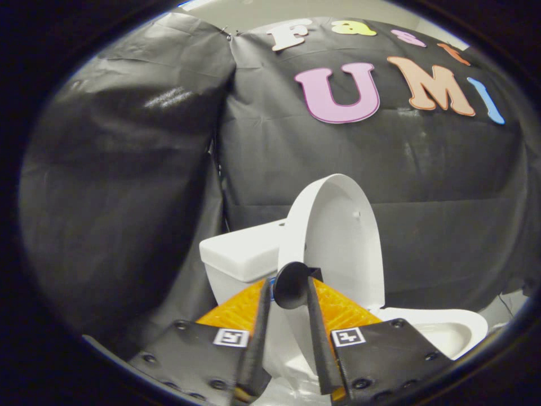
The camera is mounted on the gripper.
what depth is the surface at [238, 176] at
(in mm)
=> The surface at [238, 176] sits about 702 mm away.
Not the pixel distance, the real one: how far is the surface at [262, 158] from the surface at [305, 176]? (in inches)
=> It comes to 7.0 in.
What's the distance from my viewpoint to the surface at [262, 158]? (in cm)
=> Its depth is about 66.2 cm.
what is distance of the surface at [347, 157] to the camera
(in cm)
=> Roughly 54.4 cm.
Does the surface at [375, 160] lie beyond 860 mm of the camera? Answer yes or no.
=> No.
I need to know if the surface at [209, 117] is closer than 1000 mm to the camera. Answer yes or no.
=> Yes.
